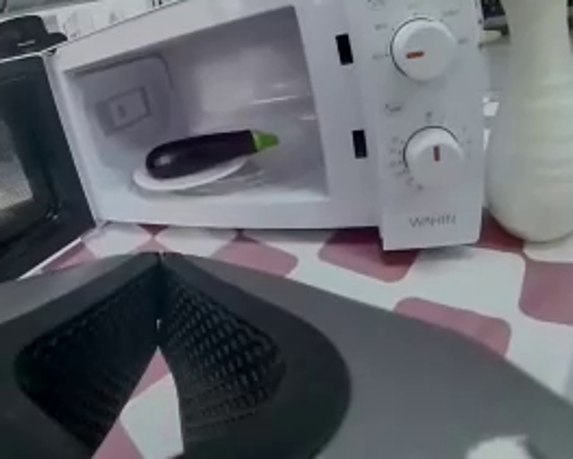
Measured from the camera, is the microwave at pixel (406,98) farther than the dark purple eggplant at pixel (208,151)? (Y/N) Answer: N
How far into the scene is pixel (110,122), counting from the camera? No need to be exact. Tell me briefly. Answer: The z-distance from the camera to pixel (110,122) is 41 centimetres.
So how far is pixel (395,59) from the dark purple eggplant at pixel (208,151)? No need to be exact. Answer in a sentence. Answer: Pixel (395,59) and the dark purple eggplant at pixel (208,151) sit about 23 centimetres from each other.
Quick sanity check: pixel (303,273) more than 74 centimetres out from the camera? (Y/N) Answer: N
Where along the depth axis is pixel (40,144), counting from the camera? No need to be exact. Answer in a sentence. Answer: Seen from the camera, pixel (40,144) lies at a depth of 30 centimetres.
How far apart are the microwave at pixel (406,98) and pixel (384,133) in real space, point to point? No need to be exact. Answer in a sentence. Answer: The distance from the microwave at pixel (406,98) to pixel (384,133) is 3 centimetres.
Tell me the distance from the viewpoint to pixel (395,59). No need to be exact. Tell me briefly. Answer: Pixel (395,59) appears at a camera distance of 21 centimetres.
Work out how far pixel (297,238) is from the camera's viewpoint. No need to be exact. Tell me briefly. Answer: The camera depth at pixel (297,238) is 36 centimetres.
